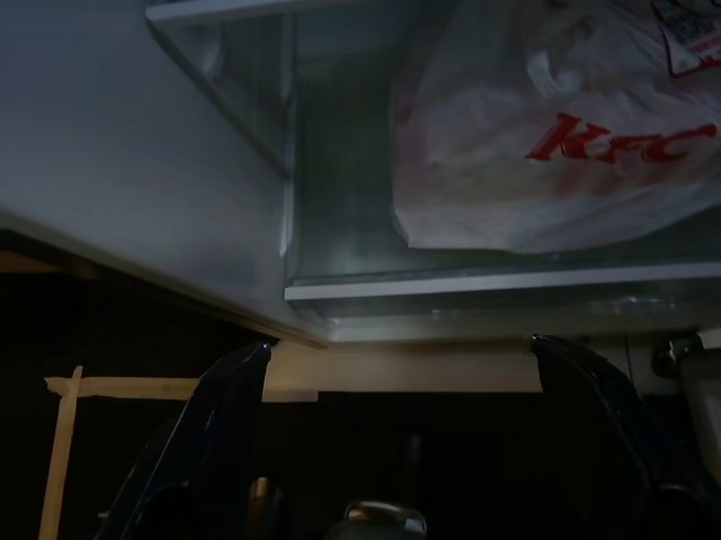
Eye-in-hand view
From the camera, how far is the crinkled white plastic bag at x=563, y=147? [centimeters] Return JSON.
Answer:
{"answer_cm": 27.3}
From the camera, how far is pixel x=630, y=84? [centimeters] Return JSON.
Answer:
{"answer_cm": 26.1}
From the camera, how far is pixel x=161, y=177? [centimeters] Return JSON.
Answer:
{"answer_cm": 22.9}
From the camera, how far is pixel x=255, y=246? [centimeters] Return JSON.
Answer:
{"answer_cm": 34.0}
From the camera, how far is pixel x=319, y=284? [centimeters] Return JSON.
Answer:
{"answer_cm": 37.7}
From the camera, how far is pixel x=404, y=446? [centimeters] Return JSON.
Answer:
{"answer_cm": 57.8}
